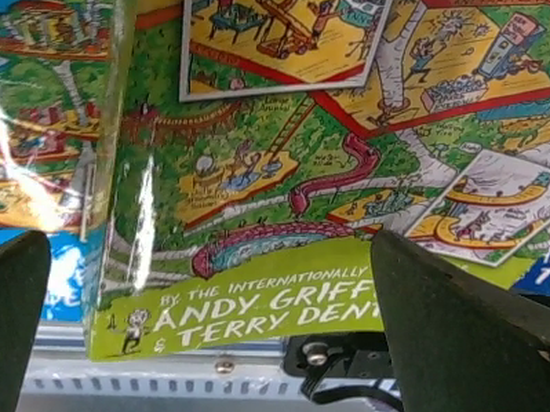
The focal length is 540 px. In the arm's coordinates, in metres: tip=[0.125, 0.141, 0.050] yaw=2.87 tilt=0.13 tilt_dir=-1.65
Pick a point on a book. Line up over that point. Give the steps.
Book: pixel (386, 39)
Spot straight below the gripper: (209, 241)
Gap right in the picture ≈ 0.034 m
Gap up in the picture ≈ 0.064 m
Picture right, in the arm's axes = (cos(yaw), sin(yaw)) = (cos(2.87), sin(2.87)) = (-0.963, 0.268)
Picture up, in the arm's axes = (-sin(yaw), cos(yaw)) = (-0.268, -0.963)
Move = gap right × picture right + gap up × picture up = 0.034 × (-0.963, 0.268) + 0.064 × (-0.268, -0.963) = (-0.050, -0.053) m
Target = tip + move = (0.125, 0.141) + (-0.050, -0.053) = (0.075, 0.088) m
Length of the move = √((-0.050)² + (-0.053)²) = 0.073 m
Already lined up (within 0.02 m)? 0.073 ≥ 0.02, so no
